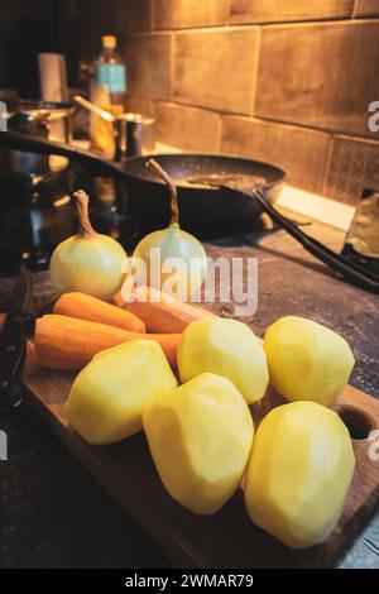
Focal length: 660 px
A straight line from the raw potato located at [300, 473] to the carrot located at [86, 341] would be 18.3 centimetres long.
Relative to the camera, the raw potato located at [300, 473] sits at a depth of 35.3 centimetres.
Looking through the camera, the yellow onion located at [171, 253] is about 54.4 centimetres away.
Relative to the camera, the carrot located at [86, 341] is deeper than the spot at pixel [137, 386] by 7.1 centimetres.
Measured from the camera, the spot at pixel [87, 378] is 39.0 centimetres away.
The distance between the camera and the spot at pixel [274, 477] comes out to 35.4 centimetres.
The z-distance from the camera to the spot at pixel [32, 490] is 39.6 centimetres.
